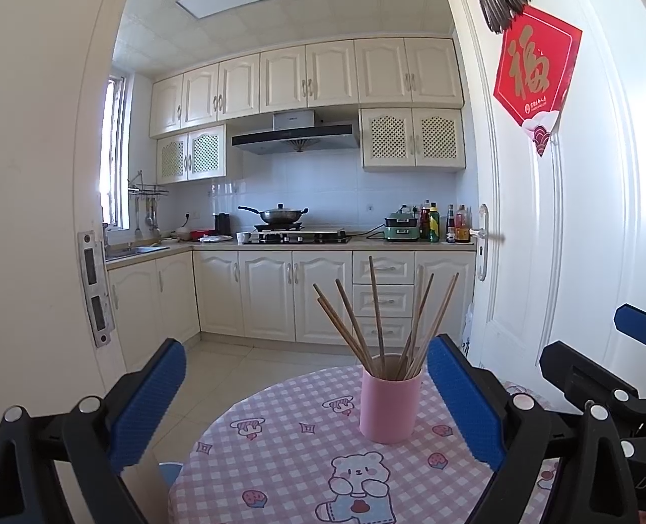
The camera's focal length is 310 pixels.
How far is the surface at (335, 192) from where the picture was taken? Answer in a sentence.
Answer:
I'd estimate 8.1 feet.
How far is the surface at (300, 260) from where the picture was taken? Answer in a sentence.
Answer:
I'd estimate 6.8 feet.
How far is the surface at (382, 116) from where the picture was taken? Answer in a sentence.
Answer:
I'd estimate 6.6 feet.
